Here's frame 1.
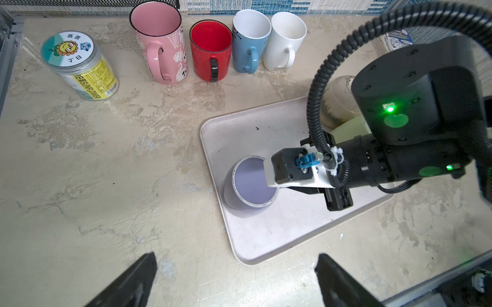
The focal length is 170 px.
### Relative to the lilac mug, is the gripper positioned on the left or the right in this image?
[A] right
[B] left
A

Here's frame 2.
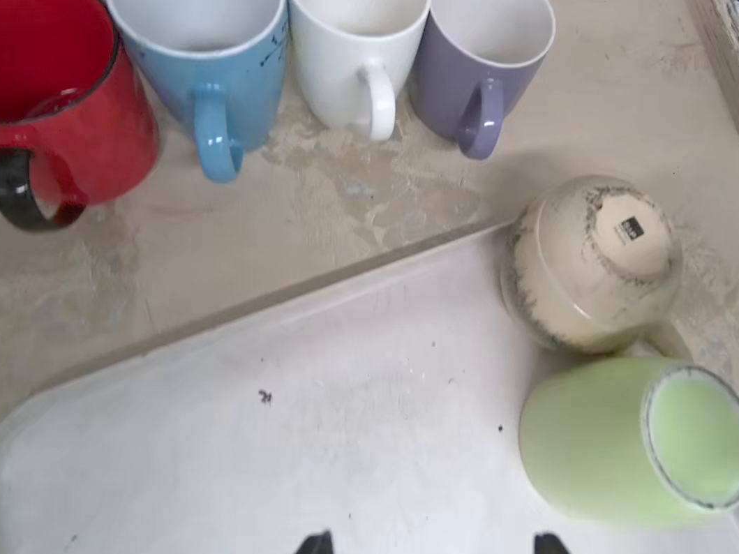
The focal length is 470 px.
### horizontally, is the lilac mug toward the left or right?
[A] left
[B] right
B

